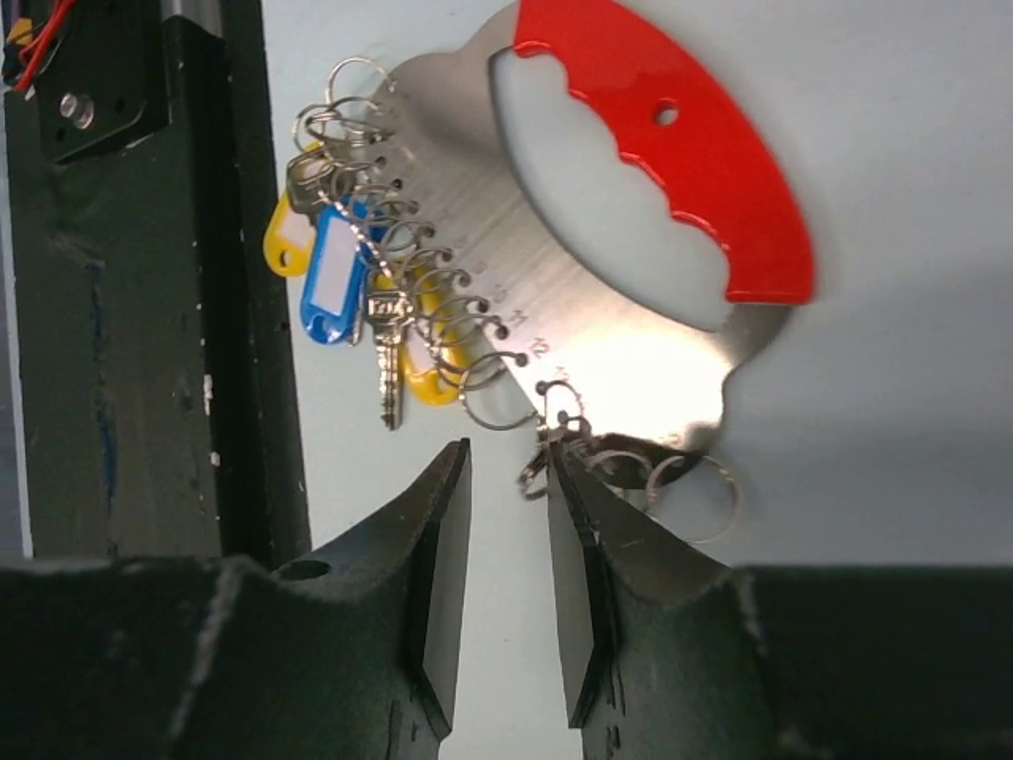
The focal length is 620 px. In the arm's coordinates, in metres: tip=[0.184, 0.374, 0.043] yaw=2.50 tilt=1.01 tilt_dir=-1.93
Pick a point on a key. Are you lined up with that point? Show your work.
Key: at (385, 304)
Where the gripper would land, going straight down: (551, 448)
Gap right in the image ≈ -0.054 m
Gap up in the image ≈ 0.044 m
Image right, in the arm's axes = (cos(yaw), sin(yaw)) = (cos(2.50), sin(2.50)) = (-0.801, 0.598)
Image up, in the arm's axes = (-sin(yaw), cos(yaw)) = (-0.598, -0.801)
Move = gap right × image right + gap up × image up = -0.054 × (-0.801, 0.598) + 0.044 × (-0.598, -0.801) = (0.017, -0.068) m
New position = tip + move = (0.184, 0.374) + (0.017, -0.068) = (0.201, 0.306) m
Length of the move = √(0.017² + (-0.068)²) = 0.070 m
Lined up (within 0.02 m)? 0.070 ≥ 0.02, so no
